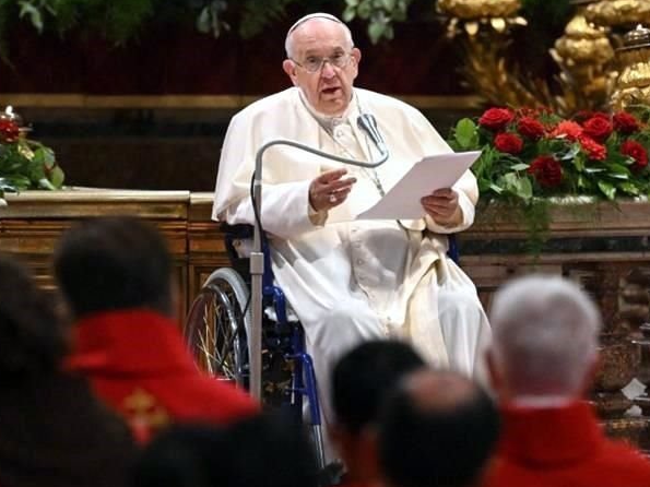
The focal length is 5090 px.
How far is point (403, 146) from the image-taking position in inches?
674

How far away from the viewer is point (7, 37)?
23229 mm

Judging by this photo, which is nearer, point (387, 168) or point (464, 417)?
point (464, 417)

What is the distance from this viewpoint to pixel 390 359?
28.4 ft

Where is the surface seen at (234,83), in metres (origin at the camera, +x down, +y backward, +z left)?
(-0.75, -23.87, 0.42)

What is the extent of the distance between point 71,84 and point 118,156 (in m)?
0.52

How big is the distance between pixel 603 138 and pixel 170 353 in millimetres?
8684

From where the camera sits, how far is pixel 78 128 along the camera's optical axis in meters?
23.8

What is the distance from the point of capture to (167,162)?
2403cm

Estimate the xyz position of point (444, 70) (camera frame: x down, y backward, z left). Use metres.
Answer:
(-0.83, -24.39, -0.57)

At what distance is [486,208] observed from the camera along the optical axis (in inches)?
673

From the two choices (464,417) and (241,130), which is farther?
(241,130)

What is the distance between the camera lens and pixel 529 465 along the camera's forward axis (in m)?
8.40

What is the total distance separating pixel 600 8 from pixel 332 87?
5.65 meters

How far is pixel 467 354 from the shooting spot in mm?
15854

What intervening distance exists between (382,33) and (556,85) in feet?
5.89

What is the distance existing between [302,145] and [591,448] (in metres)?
6.36

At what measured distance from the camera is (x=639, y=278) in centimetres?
1783

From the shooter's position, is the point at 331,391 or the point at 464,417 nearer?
the point at 464,417

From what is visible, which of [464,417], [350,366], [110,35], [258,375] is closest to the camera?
[464,417]

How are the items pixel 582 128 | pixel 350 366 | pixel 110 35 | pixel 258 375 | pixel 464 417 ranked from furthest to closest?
1. pixel 110 35
2. pixel 582 128
3. pixel 258 375
4. pixel 350 366
5. pixel 464 417

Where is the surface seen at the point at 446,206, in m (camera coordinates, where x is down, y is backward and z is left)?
(-0.11, -15.72, -0.37)

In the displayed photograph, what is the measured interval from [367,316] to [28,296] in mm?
7393
